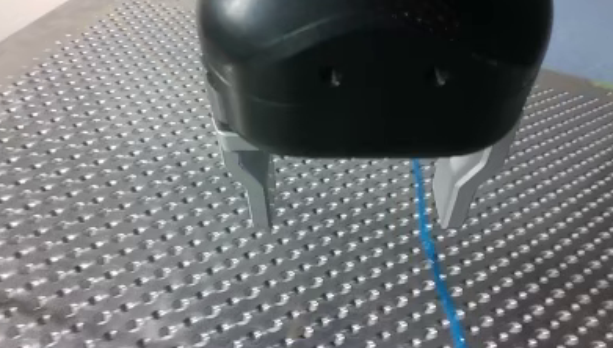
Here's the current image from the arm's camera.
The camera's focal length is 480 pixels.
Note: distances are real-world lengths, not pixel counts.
Compute the norm of the vector from the spot at pixel <370, 209> to the spot at pixel <395, 311>.
9.9 cm
What distance separates the spot at pixel <137, 337> from the camera?
28.0 cm
Could you estimate how far the spot at pixel <82, 36> is from the camera?
55.0 cm
Between the spot at pixel <160, 71> and the spot at pixel <370, 209>, what's closest to the camera?
The spot at pixel <370, 209>
What's the depth of the spot at pixel <522, 135> in this frame?
52.7 cm
Say the depth of the spot at pixel <538, 234>.
40.4 cm
How far apart are the spot at pixel <82, 36> and the spot at pixel <160, 71> in real space, point to point?
11.2 cm
For the log: distance between the spot at pixel <137, 337> and the spot at pixel <522, 135>?
44.2 cm
